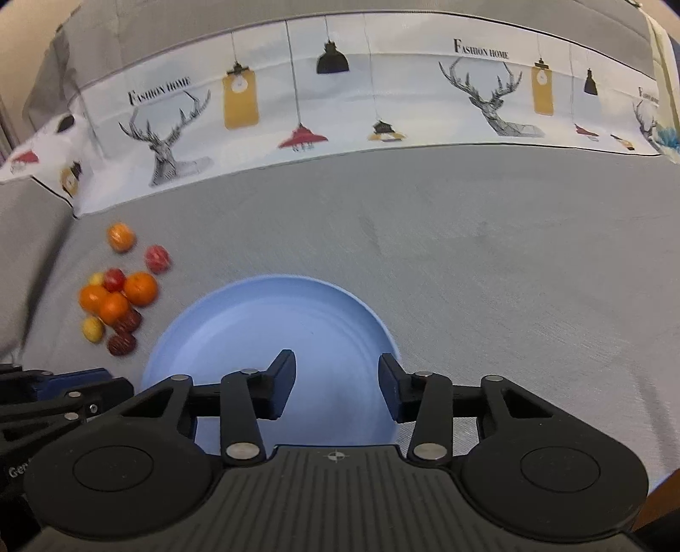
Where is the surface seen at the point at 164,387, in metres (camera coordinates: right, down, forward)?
(-0.050, 0.031, 0.081)

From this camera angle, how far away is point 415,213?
348 millimetres

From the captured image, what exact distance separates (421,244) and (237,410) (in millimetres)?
278

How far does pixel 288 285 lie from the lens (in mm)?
272

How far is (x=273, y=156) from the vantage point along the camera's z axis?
46.8 cm

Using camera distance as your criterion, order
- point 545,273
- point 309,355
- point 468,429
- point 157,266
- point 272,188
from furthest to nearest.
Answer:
1. point 272,188
2. point 157,266
3. point 545,273
4. point 309,355
5. point 468,429

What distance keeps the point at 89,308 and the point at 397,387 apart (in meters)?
0.35

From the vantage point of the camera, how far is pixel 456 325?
25.5 centimetres

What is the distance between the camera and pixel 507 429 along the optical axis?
0.06 meters

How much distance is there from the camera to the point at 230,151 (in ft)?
1.60

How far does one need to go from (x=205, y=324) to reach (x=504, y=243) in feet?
1.01

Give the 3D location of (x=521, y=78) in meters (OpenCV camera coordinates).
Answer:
(0.381, -0.419, 0.471)

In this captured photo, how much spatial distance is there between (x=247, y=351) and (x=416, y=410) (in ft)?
0.62

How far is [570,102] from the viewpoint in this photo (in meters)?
0.49

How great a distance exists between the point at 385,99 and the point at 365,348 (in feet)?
1.49

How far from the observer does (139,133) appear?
483 mm

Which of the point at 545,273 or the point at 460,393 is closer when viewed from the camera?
the point at 460,393

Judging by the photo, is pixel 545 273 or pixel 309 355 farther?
pixel 545 273

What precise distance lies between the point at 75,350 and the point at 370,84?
0.59 metres

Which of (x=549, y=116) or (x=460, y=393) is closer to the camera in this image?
(x=460, y=393)

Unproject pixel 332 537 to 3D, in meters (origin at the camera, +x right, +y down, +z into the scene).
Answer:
(0.000, 0.038, 0.036)

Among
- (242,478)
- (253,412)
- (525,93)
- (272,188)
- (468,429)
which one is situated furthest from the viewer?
(525,93)

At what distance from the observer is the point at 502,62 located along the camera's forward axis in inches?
17.97
